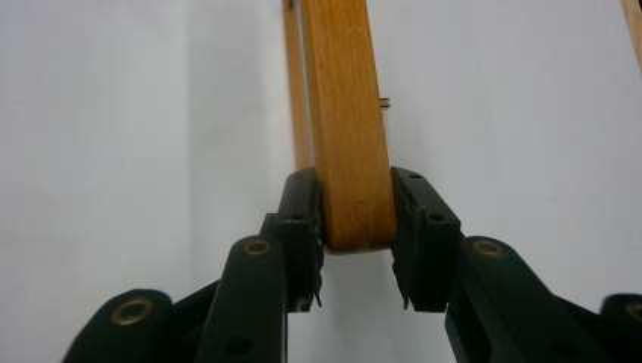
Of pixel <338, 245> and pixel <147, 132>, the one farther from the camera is pixel <147, 132>.
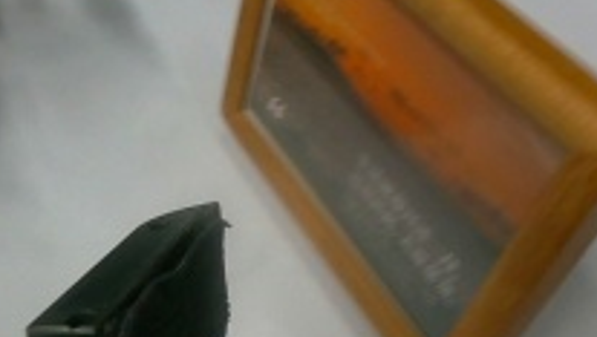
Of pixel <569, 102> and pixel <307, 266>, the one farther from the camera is pixel <307, 266>.
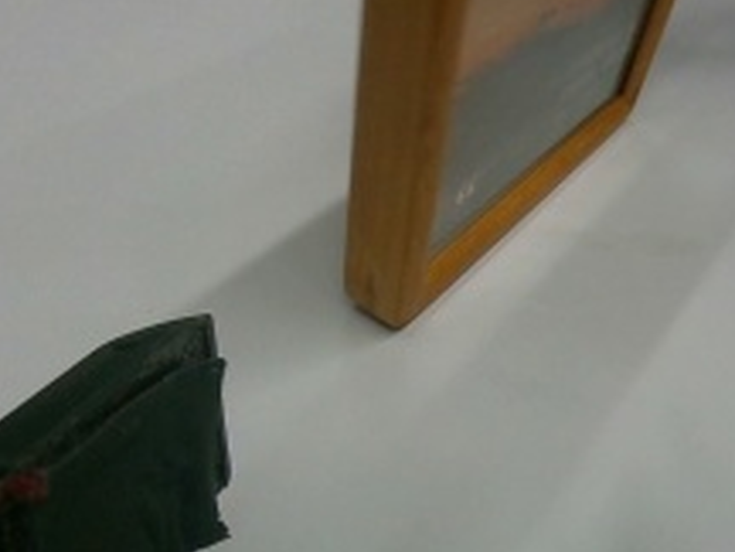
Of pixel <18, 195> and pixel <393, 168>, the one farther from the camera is pixel <18, 195>.
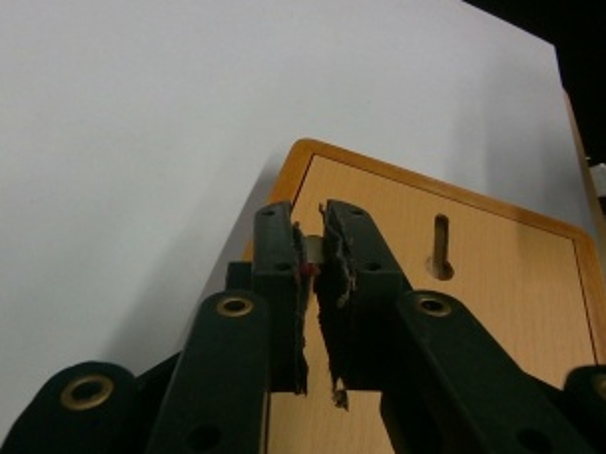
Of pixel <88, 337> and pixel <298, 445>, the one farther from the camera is pixel <88, 337>.
